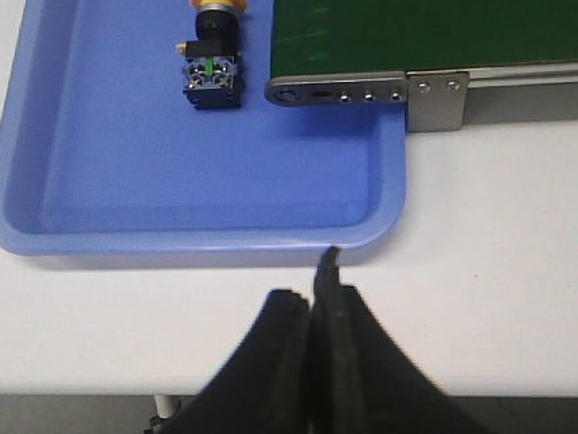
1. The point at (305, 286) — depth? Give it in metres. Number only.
0.390
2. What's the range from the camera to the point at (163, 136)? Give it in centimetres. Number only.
44.0
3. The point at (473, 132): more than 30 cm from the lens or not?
yep
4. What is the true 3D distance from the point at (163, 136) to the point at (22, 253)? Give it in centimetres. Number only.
11.3
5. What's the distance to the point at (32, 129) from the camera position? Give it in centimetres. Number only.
44.0
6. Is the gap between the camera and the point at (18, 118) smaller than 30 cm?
nope
